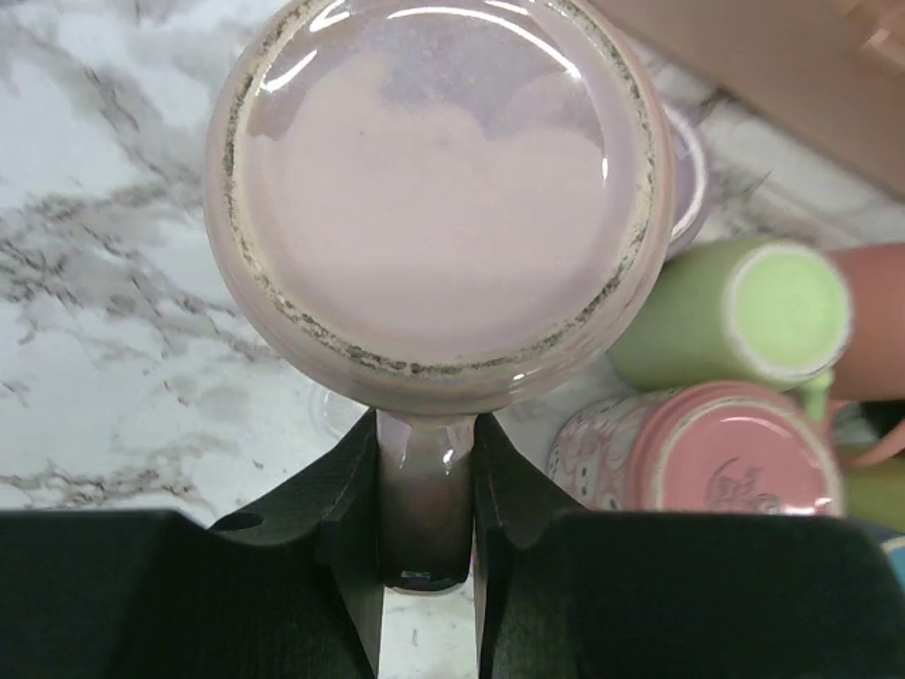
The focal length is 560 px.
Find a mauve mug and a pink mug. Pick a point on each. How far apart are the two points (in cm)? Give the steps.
Mauve mug: pixel (439, 205), depth ≈ 8.8 cm
Pink mug: pixel (717, 446), depth ≈ 20.4 cm
Difference in the image plane ≈ 11.6 cm
Depth difference = 20.4 - 8.8 = 11.6 cm
Straight-line distance = √(difference in the image plane² + depth difference²) = √(11.6² + 11.6²) = 16.4 cm
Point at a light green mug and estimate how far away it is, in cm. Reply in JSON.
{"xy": [752, 310], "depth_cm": 22.1}
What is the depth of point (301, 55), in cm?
8.9
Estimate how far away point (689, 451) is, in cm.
20.1
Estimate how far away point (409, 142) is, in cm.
8.9
